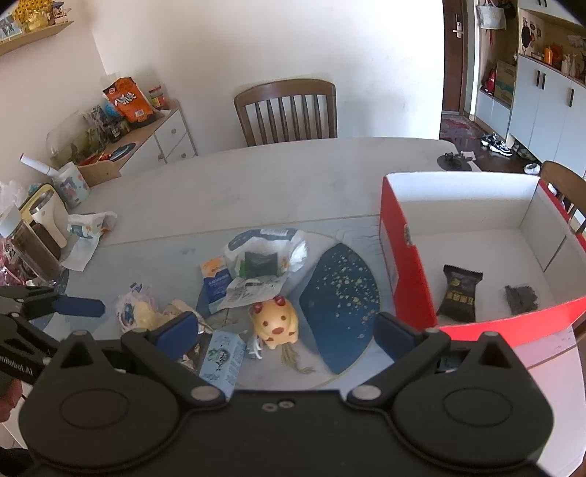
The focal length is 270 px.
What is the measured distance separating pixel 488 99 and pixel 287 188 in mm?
2829

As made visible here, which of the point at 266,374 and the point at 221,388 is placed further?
the point at 266,374

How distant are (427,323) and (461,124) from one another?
3.01 meters

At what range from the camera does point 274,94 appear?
1.08 meters

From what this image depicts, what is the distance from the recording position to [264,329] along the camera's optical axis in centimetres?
26.5

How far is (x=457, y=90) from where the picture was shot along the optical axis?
2.22 meters

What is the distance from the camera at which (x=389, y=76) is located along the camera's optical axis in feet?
3.32

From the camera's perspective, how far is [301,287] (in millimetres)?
362

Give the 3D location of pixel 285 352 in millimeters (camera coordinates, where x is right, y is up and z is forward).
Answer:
(-2, -118, 304)

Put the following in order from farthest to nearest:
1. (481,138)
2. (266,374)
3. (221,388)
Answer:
(481,138)
(266,374)
(221,388)

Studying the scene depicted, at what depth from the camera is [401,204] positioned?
1.145ft

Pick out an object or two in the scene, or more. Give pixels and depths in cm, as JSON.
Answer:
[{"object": "red box", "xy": [410, 264], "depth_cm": 24.8}]

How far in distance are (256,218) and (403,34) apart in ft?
3.69

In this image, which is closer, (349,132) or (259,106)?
(259,106)

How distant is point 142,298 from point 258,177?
0.35 metres

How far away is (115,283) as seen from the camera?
16.75 inches

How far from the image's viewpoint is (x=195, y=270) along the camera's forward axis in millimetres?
413

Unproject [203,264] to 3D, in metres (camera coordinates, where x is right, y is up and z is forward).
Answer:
(-0.127, -0.020, 0.399)
